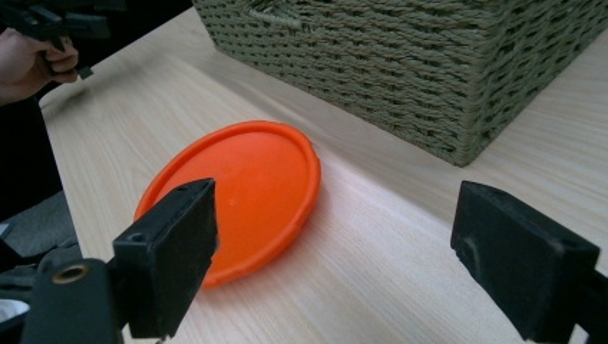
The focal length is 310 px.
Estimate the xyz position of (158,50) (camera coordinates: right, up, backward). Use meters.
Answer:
(-0.240, 0.201, -0.513)

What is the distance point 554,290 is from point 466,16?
0.419 feet

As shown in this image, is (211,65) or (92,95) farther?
(92,95)

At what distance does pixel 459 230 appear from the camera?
9.4 cm

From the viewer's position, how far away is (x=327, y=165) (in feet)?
0.803

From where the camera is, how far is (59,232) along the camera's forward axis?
1406 millimetres

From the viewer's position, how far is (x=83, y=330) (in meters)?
0.047

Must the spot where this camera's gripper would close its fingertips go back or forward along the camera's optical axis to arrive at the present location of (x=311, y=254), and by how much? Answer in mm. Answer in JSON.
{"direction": "forward", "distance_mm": 89}

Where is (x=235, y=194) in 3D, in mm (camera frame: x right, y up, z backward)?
(-53, -18, -247)

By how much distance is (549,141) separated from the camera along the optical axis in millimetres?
203

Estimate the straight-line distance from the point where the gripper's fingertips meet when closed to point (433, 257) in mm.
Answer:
102

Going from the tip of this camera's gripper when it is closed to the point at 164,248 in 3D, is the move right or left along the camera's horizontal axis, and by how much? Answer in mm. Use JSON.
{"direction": "left", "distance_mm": 39}

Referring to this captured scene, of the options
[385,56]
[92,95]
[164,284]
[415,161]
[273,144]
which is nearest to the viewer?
[164,284]

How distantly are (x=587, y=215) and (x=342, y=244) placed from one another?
13.5cm

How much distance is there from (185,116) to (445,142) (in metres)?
0.276

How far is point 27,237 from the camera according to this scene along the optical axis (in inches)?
57.25

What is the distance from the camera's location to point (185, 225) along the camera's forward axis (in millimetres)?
76

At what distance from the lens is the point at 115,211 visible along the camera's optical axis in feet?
0.938

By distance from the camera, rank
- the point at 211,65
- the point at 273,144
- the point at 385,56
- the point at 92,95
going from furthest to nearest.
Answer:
the point at 92,95 → the point at 211,65 → the point at 273,144 → the point at 385,56

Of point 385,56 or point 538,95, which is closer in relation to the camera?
point 385,56

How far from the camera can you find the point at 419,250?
0.183m

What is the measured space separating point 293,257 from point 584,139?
0.657 ft

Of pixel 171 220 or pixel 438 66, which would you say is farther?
pixel 438 66

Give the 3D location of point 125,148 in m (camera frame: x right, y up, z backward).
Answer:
(-0.201, 0.027, -0.350)

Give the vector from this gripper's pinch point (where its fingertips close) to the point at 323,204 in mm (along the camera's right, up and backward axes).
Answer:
(5, -17, -111)

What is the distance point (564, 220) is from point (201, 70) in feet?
1.337

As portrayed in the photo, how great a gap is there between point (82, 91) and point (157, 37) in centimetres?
15.6
